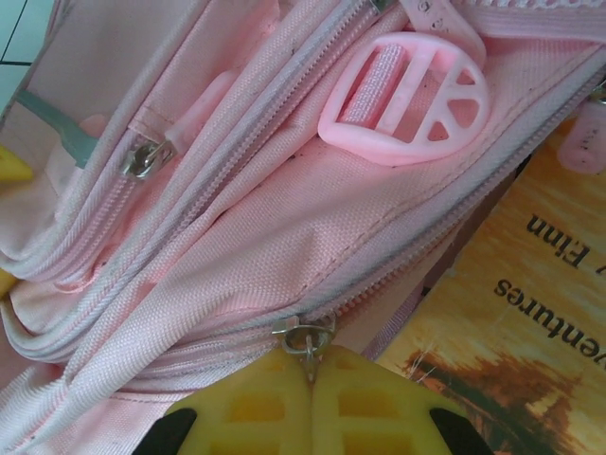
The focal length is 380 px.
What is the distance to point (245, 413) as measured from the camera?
0.231 ft

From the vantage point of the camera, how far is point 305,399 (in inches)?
2.61

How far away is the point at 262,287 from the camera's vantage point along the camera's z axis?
93 mm

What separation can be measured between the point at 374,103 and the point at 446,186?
0.029 meters

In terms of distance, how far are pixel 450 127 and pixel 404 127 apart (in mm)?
11

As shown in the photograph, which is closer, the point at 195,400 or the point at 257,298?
the point at 195,400

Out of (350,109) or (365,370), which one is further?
(350,109)

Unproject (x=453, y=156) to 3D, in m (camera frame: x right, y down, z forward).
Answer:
(0.038, -0.019, 0.094)

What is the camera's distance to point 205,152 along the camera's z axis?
10.8 centimetres

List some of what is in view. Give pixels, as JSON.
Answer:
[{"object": "orange-brown cover", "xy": [530, 313]}, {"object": "student bag", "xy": [236, 238]}]

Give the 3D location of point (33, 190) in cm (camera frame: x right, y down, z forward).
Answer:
(-11.7, -1.8, 16.1)

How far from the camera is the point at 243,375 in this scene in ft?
0.248

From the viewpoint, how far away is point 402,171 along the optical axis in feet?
0.318

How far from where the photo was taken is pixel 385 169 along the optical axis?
0.099 meters

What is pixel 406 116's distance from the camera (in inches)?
3.83

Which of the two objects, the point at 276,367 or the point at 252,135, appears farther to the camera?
the point at 252,135

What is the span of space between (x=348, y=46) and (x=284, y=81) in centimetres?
2.1
